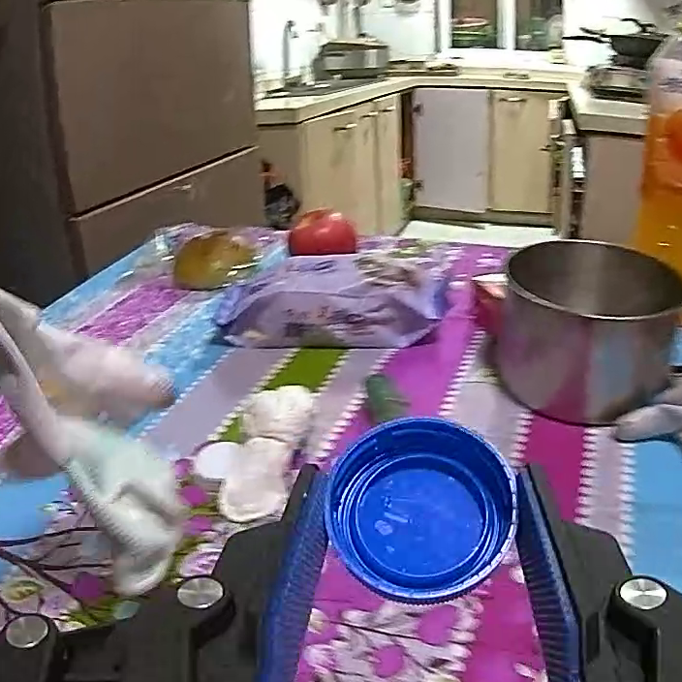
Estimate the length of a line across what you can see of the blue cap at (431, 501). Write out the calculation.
Real span: about 4.0 cm
Endpoints: (344, 568), (496, 452)
Span in pixels = sqrt((496 - 344)^2 + (568 - 452)^2) = 191 px
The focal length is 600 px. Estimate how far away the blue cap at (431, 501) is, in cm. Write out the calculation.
Depth = focal length * real span / span in pixels = 600 * 4.0 / 191 = 12.6 cm
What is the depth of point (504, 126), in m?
2.88
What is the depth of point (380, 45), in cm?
282.3
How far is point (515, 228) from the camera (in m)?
3.04
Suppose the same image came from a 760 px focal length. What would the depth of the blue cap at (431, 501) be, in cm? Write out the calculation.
Depth = focal length * real span / span in pixels = 760 * 4.0 / 191 = 15.9 cm
